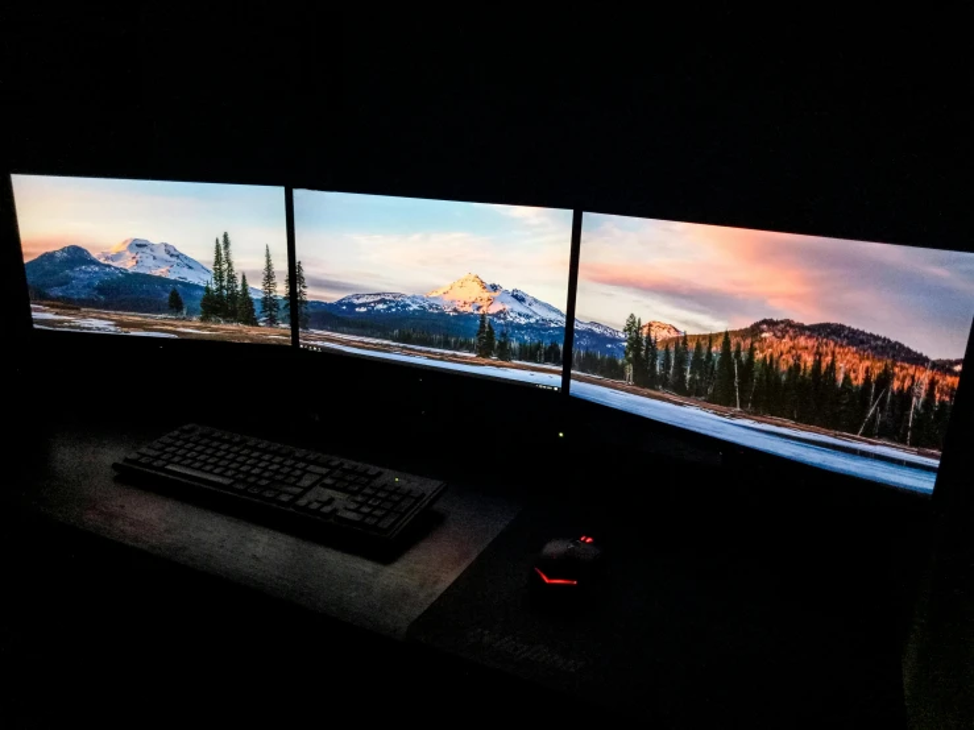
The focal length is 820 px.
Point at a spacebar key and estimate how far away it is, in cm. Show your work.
Location: (198, 475)
Opposite edges: (165, 467), (232, 482)
Span in pixels = sqrt((232 - 165)^2 + (482 - 467)^2) = 69 px
Actual span ≈ 9.4 cm
Depth = focal length * actual span / span in pixels = 820 * 9.4 / 69 = 111.7 cm
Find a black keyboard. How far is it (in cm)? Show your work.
Location: (285, 482)
Opposite edges: (114, 464), (427, 506)
Span in pixels = sqrt((427 - 114)^2 + (506 - 464)^2) = 316 px
Actual span ≈ 43.0 cm
Depth = focal length * actual span / span in pixels = 820 * 43.0 / 316 = 111.6 cm
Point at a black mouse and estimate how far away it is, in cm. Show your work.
Location: (567, 567)
Opposite edges: (527, 579), (602, 556)
Span in pixels = sqrt((602 - 527)^2 + (579 - 556)^2) = 78 px
Actual span ≈ 8.7 cm
Depth = focal length * actual span / span in pixels = 820 * 8.7 / 78 = 91.5 cm
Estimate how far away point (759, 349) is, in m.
0.997
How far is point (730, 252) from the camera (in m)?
1.006
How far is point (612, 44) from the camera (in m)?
1.193
